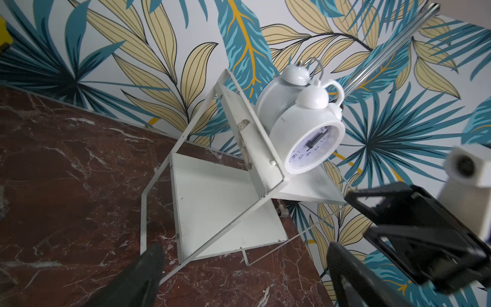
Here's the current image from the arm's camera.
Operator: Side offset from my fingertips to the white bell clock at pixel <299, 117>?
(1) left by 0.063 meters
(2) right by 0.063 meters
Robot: 2
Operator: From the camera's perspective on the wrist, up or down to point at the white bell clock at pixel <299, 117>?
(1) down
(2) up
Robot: 2
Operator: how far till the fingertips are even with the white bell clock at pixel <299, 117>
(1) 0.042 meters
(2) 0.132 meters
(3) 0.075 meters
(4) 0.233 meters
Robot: 2
